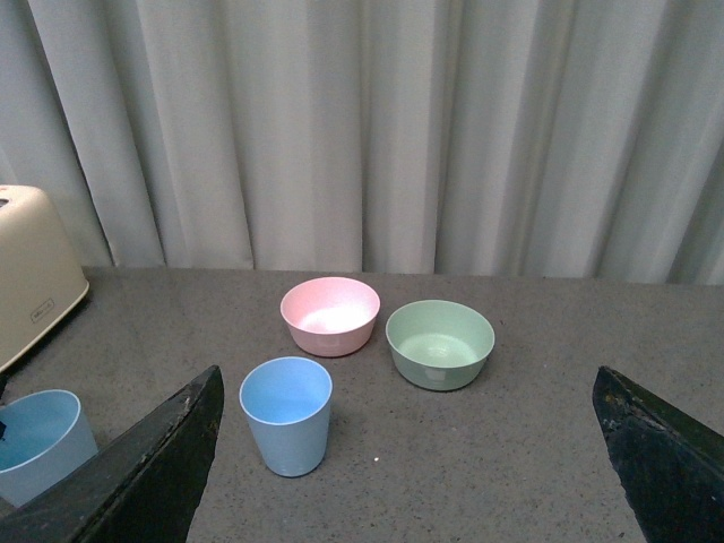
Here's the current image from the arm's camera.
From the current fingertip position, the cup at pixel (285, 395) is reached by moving 0.08 m left, 0.23 m down and 0.23 m forward.
